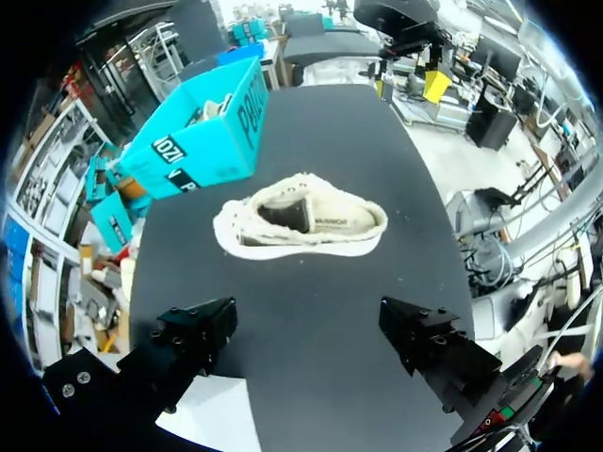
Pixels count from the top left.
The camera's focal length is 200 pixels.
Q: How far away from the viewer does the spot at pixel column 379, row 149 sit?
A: 0.394 m
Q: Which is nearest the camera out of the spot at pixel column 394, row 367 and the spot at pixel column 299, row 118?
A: The spot at pixel column 394, row 367
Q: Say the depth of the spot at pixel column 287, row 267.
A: 0.304 m
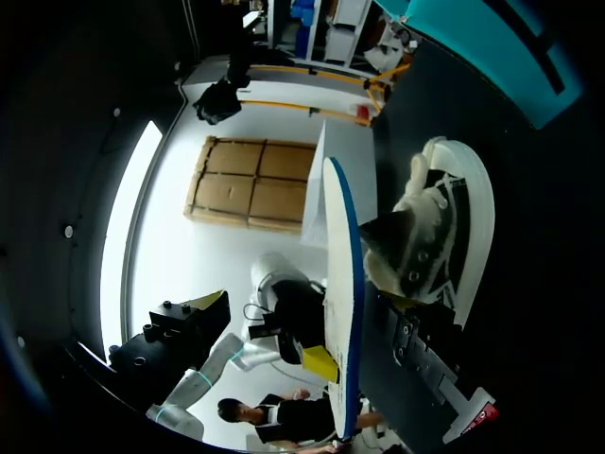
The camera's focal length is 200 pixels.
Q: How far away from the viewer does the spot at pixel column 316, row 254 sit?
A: 1.606 m
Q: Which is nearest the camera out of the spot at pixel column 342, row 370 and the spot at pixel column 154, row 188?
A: The spot at pixel column 342, row 370
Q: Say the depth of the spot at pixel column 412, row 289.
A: 0.140 m
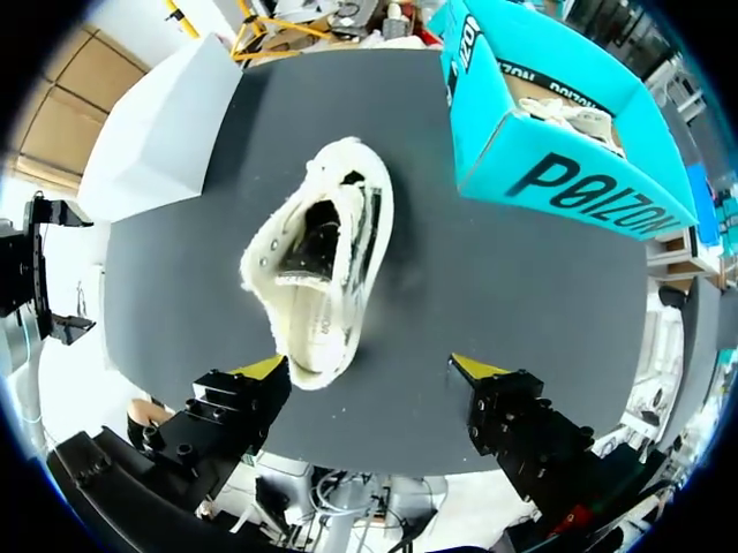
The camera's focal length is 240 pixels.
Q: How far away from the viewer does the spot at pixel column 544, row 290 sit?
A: 0.248 m
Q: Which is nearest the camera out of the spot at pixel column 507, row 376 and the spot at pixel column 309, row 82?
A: The spot at pixel column 507, row 376
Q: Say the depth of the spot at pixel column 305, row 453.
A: 0.259 m
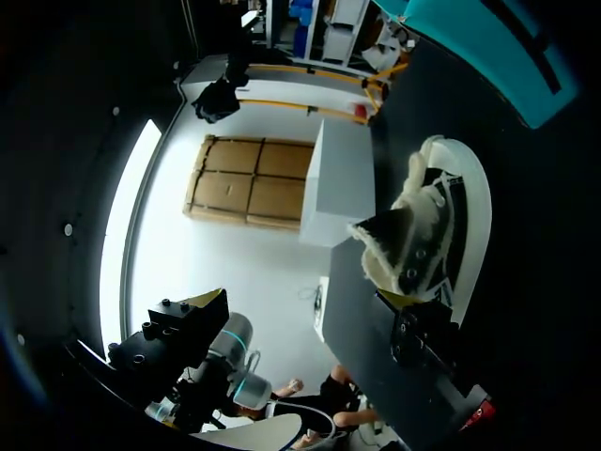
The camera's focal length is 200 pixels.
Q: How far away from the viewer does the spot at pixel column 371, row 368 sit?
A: 0.292 m
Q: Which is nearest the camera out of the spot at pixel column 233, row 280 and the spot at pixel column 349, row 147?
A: The spot at pixel column 349, row 147
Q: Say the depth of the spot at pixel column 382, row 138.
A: 0.425 m
